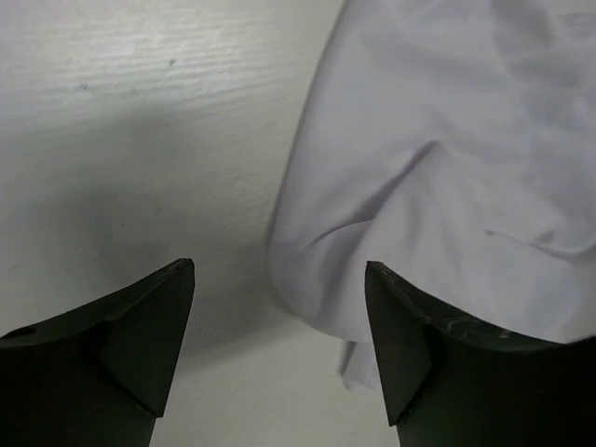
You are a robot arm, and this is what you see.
Prompt: Would you say the white cloth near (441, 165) is less than 200 mm from the gripper's fingertips?
Response: Yes

